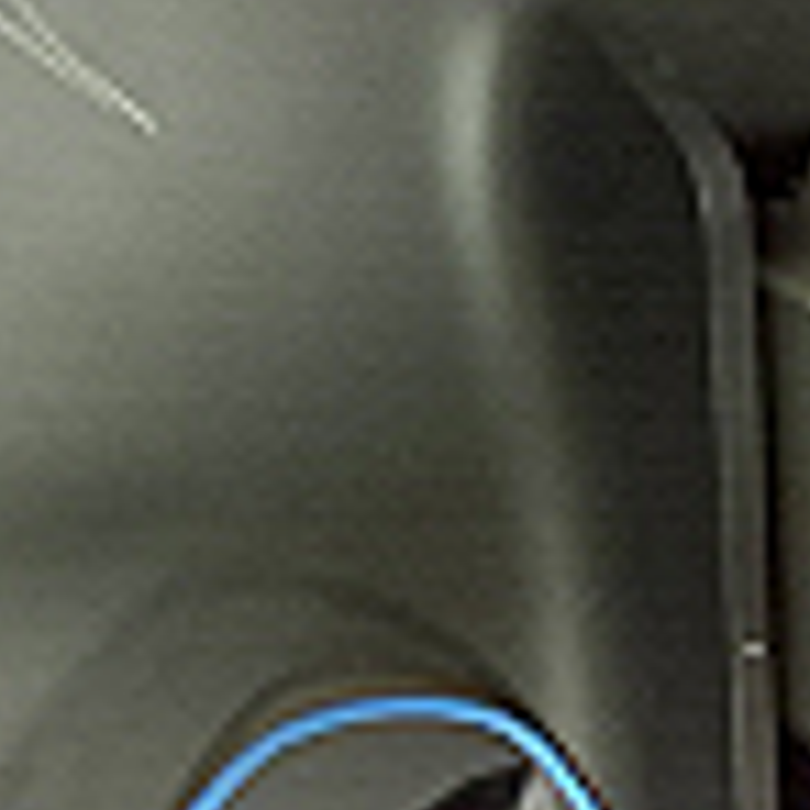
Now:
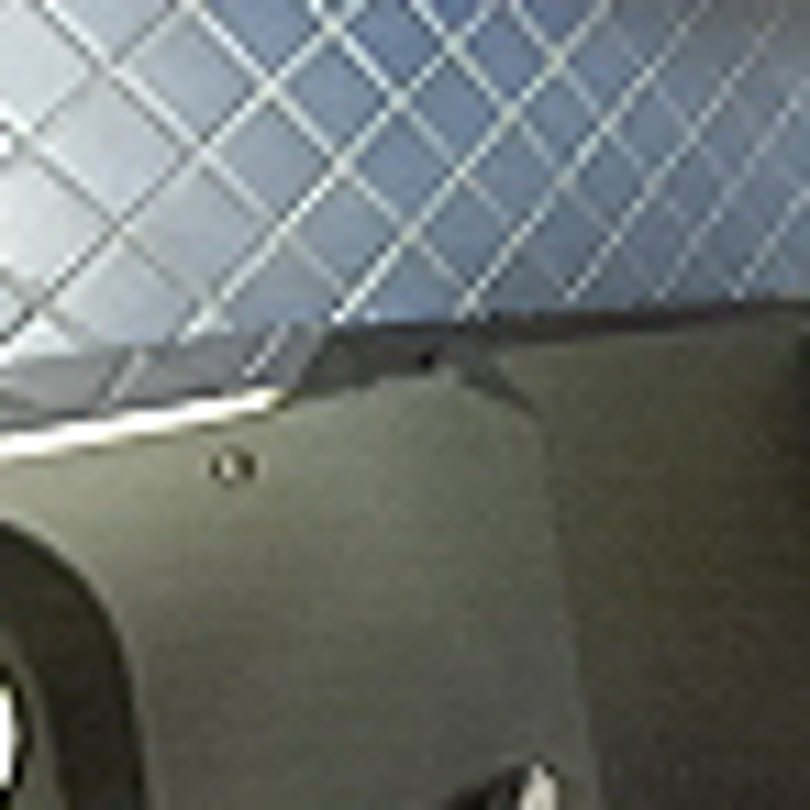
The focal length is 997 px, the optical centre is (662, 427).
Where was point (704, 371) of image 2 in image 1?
out of view
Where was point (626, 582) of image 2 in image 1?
out of view
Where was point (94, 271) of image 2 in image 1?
out of view
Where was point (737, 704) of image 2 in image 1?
out of view
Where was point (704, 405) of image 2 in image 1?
out of view
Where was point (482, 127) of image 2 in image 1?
out of view
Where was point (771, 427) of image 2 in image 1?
out of view
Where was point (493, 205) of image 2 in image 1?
out of view
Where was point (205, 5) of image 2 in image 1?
out of view
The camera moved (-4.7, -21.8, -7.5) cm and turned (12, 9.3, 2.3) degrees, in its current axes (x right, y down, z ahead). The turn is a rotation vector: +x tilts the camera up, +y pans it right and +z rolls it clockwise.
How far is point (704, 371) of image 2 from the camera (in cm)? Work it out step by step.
Same point in image 1: out of view, so can't triangulate
Depth ≈ 40.9 cm
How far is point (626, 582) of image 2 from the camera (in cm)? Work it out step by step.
Same point in image 1: out of view, so can't triangulate
Depth ≈ 36.8 cm
